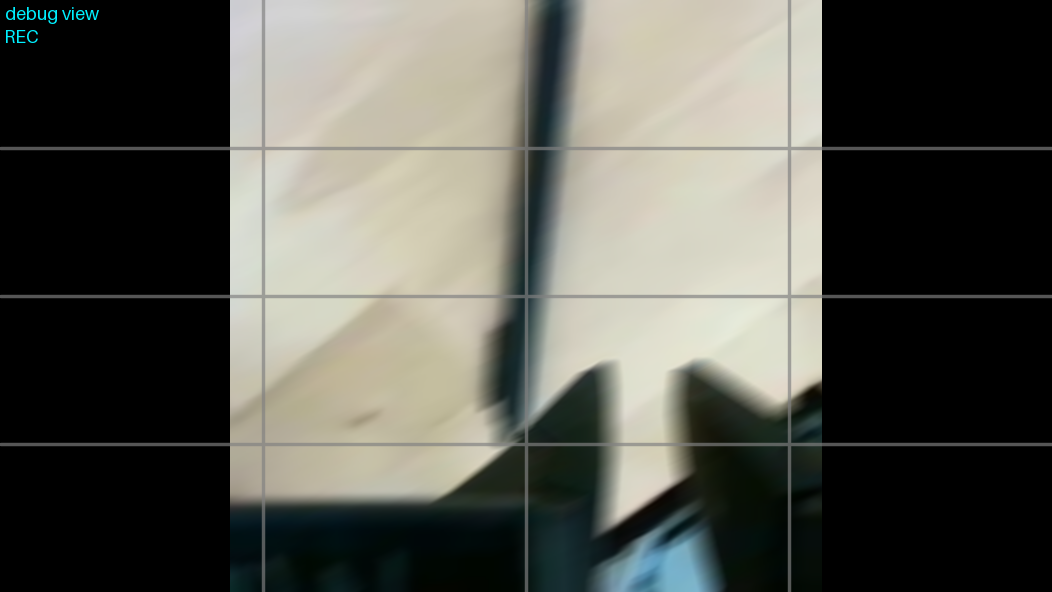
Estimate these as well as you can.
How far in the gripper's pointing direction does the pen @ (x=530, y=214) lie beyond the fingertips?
6 cm in the pointing direction.
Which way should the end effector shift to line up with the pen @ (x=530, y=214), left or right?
Should be left.
